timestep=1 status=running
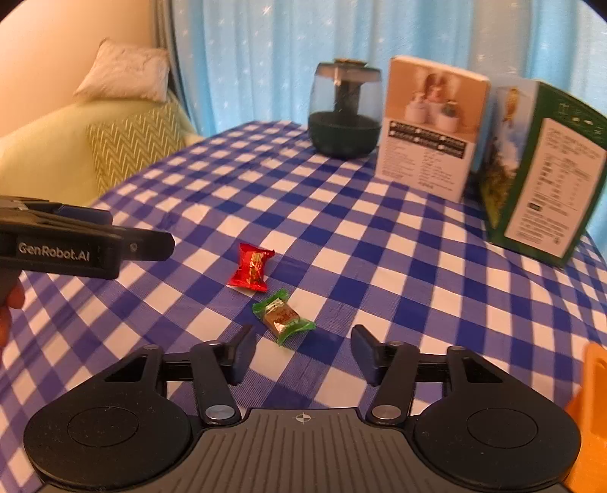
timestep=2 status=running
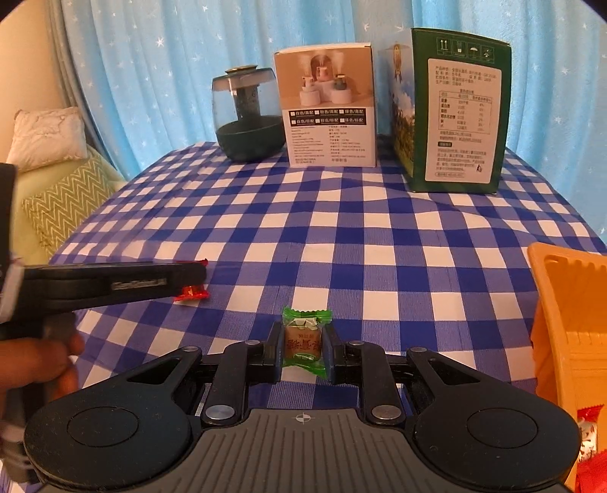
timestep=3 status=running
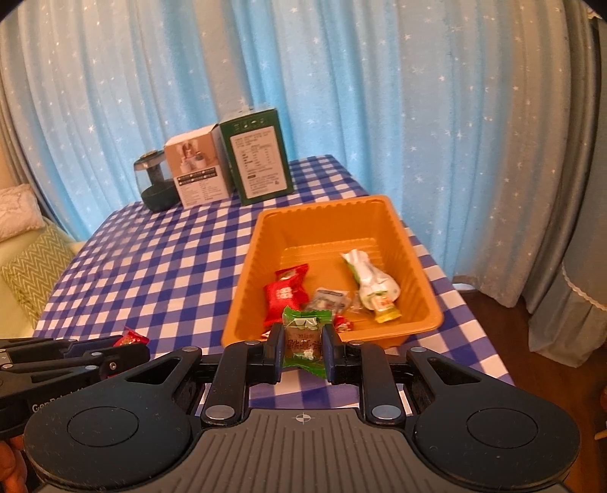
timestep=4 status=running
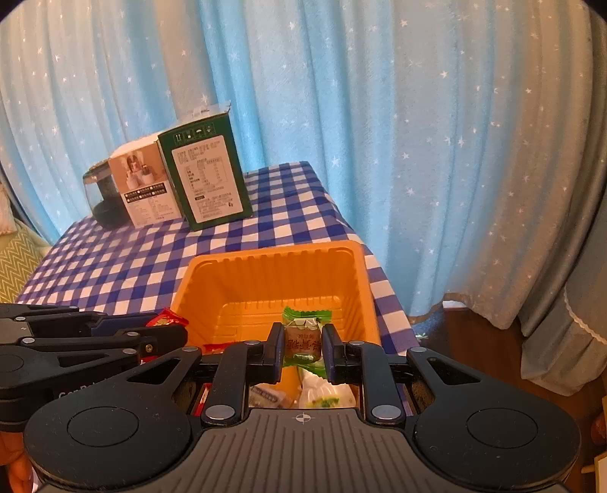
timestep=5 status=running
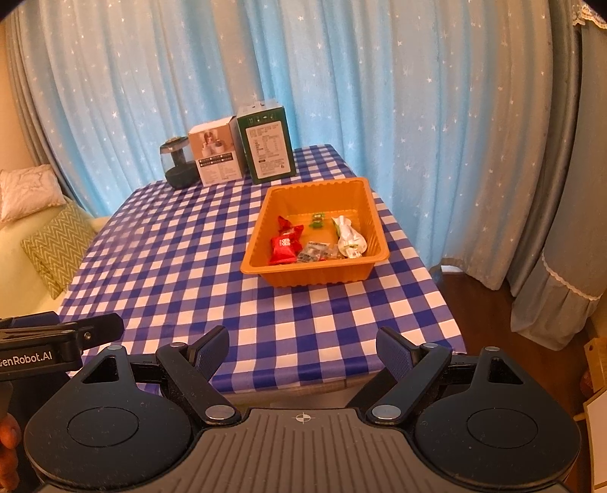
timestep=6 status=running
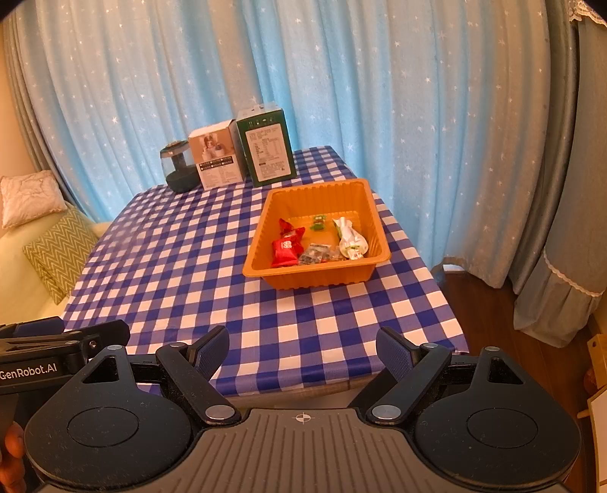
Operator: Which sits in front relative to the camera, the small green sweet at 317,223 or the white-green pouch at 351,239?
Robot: The white-green pouch
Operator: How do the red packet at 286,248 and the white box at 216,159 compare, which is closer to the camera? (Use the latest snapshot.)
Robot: The red packet
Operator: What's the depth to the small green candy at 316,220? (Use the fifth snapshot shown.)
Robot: About 57.5 cm
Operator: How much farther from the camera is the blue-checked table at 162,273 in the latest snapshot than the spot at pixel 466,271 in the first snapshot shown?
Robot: 30.6 cm
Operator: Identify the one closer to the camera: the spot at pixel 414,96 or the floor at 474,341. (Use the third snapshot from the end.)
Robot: The spot at pixel 414,96
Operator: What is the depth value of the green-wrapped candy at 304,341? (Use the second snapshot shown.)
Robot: About 13.4 cm
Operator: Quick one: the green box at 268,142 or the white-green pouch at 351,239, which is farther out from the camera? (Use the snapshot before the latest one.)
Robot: The green box
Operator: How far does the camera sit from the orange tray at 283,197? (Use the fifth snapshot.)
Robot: About 60.4 cm
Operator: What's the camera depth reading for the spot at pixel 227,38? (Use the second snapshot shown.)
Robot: About 56.8 cm
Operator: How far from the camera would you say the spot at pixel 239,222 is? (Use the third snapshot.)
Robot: About 58.2 cm
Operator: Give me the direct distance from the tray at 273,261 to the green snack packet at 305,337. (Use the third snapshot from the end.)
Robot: About 21.0 cm
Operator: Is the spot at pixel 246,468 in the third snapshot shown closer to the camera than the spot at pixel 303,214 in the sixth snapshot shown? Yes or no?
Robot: Yes
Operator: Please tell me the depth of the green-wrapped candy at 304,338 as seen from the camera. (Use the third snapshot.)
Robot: About 13.5 cm
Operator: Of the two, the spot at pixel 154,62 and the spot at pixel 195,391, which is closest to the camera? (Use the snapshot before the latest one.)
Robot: The spot at pixel 195,391
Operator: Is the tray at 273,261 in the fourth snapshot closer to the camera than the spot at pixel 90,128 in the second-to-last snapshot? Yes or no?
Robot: Yes
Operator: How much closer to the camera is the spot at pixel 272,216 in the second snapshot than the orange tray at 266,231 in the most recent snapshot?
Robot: 18.7 cm
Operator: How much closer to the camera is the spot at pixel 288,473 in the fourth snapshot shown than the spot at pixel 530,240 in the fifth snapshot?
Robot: 95.1 cm
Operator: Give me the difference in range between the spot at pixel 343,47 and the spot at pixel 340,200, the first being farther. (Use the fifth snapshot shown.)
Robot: About 18.8 cm
